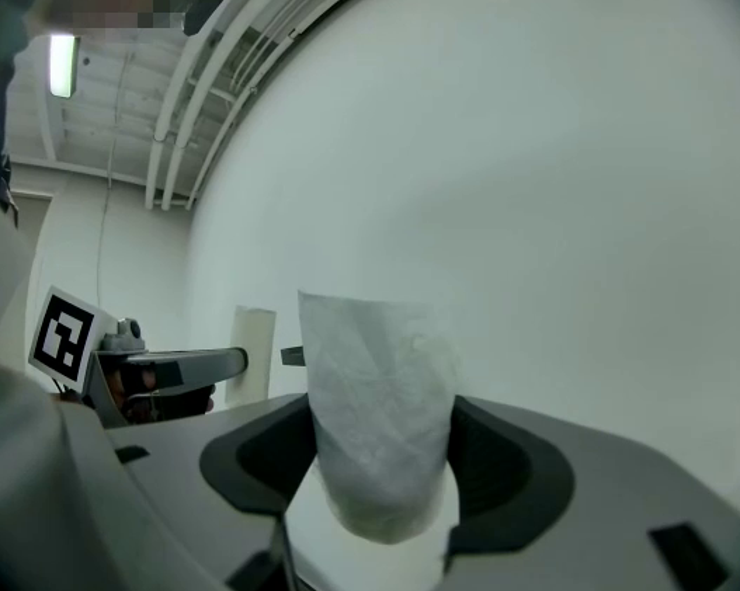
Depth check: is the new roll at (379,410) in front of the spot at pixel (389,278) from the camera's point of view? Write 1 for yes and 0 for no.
1

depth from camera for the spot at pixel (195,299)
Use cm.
Approximately 114.1 centimeters.

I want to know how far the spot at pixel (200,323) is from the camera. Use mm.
Approximately 1032 millimeters.

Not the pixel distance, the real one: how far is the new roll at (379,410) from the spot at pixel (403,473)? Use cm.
Approximately 3.6 centimeters.

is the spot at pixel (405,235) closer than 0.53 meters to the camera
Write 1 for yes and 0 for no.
1

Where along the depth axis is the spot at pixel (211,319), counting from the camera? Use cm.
Approximately 85.2 centimeters.

